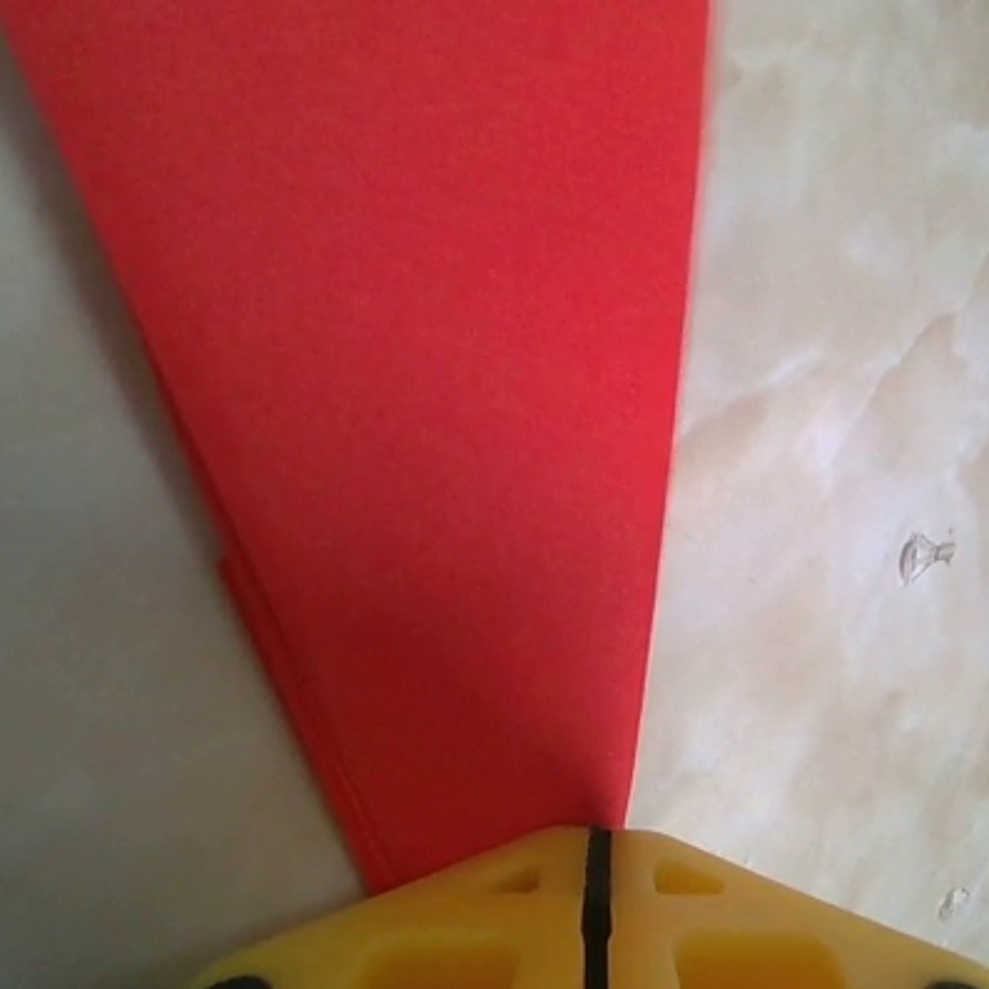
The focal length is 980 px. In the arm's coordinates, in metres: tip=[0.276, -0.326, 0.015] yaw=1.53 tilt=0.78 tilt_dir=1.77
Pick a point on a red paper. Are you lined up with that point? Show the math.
Red paper: at (382, 153)
Going straight down, the gripper lands at: (579, 867)
Gap right in the image: about -0.020 m
Gap up in the image: about 0.064 m
Image right, in the arm's axes = (cos(yaw), sin(yaw)) = (cos(1.53), sin(1.53)) = (0.041, 0.999)
Image up, in the arm's axes = (-sin(yaw), cos(yaw)) = (-0.999, 0.041)
Move = gap right * image right + gap up * image up = -0.020 * (0.041, 0.999) + 0.064 * (-0.999, 0.041) = (-0.065, -0.017) m
Goal = tip + move = (0.276, -0.326) + (-0.065, -0.017) = (0.211, -0.343) m
Length of the move = sqrt((-0.065)^2 + (-0.017)^2) = 0.067 m
Lined up (within 0.02 m)? 0.067 >= 0.02, so no
